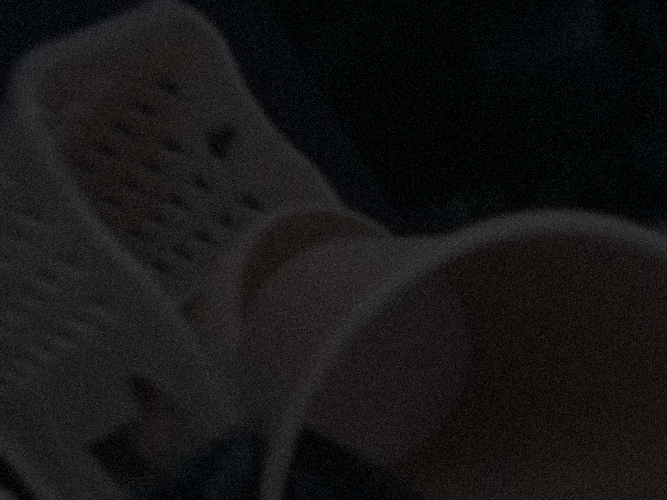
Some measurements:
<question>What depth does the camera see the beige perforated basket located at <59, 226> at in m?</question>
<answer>about 0.242 meters</answer>
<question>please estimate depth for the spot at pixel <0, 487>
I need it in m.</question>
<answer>about 0.334 meters</answer>
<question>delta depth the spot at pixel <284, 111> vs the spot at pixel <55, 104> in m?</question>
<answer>about 0.199 meters</answer>
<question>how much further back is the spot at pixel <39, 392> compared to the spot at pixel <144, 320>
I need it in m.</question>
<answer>about 0.064 meters</answer>
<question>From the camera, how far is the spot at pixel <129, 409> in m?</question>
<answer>about 0.274 meters</answer>
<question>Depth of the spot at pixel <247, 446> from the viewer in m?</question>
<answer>about 0.123 meters</answer>
